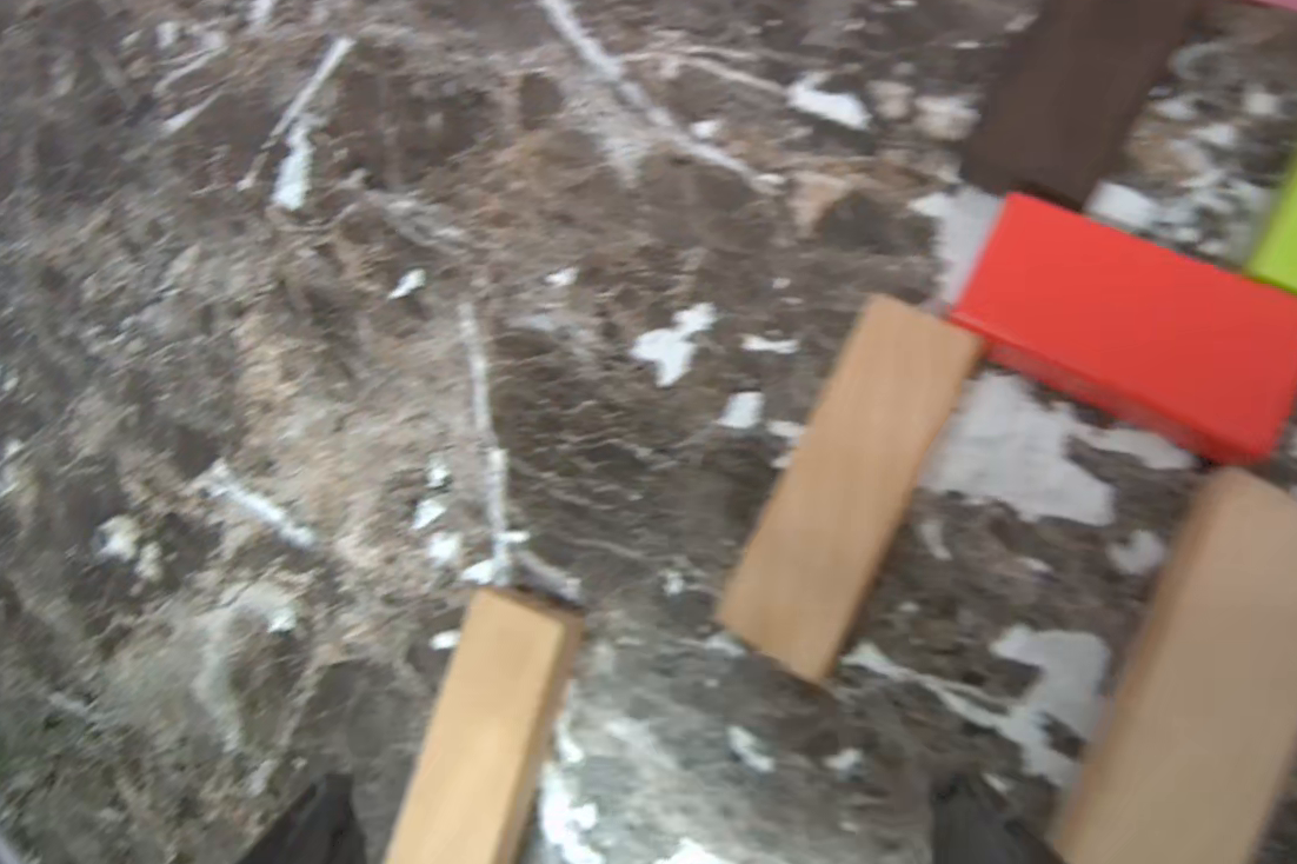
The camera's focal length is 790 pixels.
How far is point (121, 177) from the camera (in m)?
0.268
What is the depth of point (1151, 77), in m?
0.165
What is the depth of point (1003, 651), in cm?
16.4
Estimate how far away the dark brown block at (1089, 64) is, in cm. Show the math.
Actual size ≈ 2.8 cm
Edges: (1027, 28), (1146, 97)
Apparent size = sqrt((1146 - 1027)^2 + (97 - 28)^2) = 138 px
Depth = focal length * actual size / apparent size = 790 * 2.8 / 138 = 16.0 cm
